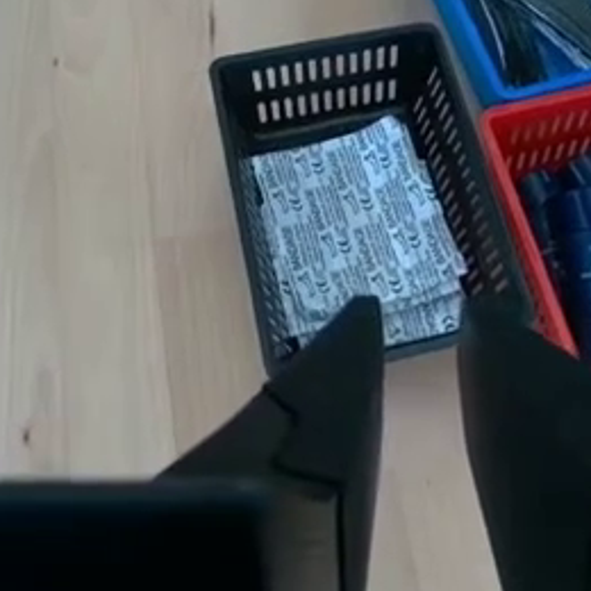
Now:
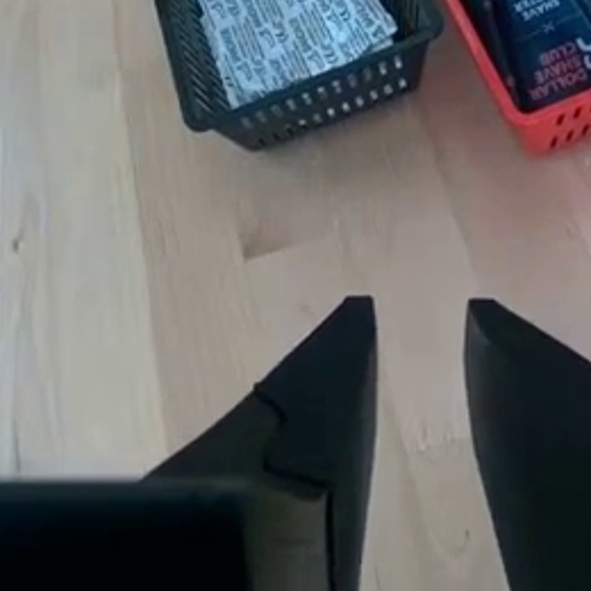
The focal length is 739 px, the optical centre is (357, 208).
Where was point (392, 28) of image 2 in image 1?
[461, 269]
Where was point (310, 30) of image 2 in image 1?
[375, 246]
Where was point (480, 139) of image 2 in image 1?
hidden
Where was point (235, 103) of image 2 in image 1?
[294, 320]
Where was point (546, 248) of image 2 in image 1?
hidden
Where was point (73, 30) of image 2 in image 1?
[100, 177]
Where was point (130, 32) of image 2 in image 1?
[166, 194]
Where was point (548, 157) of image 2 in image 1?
out of view
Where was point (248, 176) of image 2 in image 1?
hidden
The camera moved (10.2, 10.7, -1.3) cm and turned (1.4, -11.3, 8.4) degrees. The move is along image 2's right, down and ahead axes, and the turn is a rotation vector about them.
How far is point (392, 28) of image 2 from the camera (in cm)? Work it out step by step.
Match in image 1: (461, 269)
Lens distortion: small
With the camera's turn undone = (461, 269) rotated by (-1.4, 11.3, -8.4) degrees = (626, 263)
Disparity in y = 263 − 28 = 235 px
Pixels from centre = 263 − 208 = 55 px
Depth = (focal length × move down − pixels from centre × move ahead) / disparity = (739 × 10.7 − 55 × (-1.3)) / 235 = (7907.3 − (-71.5)) / 235 = 7978.8 / 235 = 34.0 cm
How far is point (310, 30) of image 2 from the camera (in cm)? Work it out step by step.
Match in image 1: (375, 246)
Lens distortion: small
With the camera's turn undone = (375, 246) rotated by (-1.4, 11.3, -8.4) degrees = (530, 251)
Disparity in y = 251 − 30 = 221 px
Pixels from centre = 251 − 208 = 43 px
Depth = (focal length × move down − pixels from centre × move ahead) / disparity = (739 × 10.7 − 43 × (-1.3)) / 221 = (7907.3 − (-55.9)) / 221 = 7963.2 / 221 = 36.0 cm
